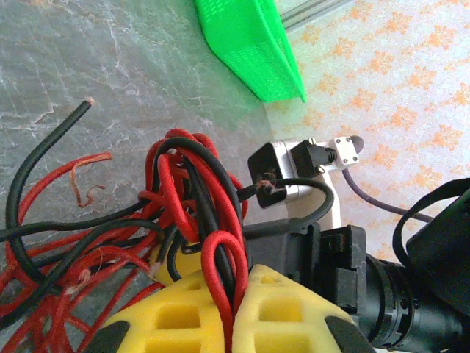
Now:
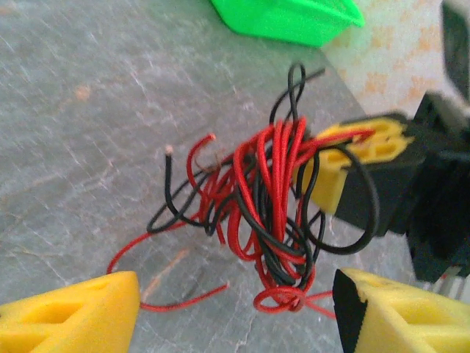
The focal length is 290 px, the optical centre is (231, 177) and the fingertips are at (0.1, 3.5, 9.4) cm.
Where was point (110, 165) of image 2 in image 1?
[50, 109]
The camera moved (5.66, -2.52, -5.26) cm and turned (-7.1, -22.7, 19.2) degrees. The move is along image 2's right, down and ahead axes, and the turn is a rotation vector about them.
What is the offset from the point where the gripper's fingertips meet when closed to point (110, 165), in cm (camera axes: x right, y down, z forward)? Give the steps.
Same point in image 1: (50, 109)
Lens distortion: small
Corrected for the turn = (50, 109) rotated by (7.1, 22.7, -19.2) degrees = (164, 122)
Shift in x = 164 - 110 = 54 px
Pixels from centre = 164 - 231 = -67 px
Depth = (focal length * move right - pixels from centre * move ahead) / shift = (290 * 5.66 - (-67) * (-5.26)) / 54 = (1641.4 - 352.42) / 54 = 1288.98 / 54 = 23.9 cm
Right of the camera = (x - centre x) * depth / focal length = (110 - 231) * 23.9 / 290 = -10.0 cm
Down from the camera = (y - centre y) * depth / focal length = (165 - 177) * 23.9 / 290 = -1.0 cm
Offset = (right, down, depth) - fingertips = (-10.0, -1.0, 23.9) - (0.1, 3.5, 9.4) = (-10.1, -4.5, 14.5) cm
Would the fingertips close on that exact spot? no
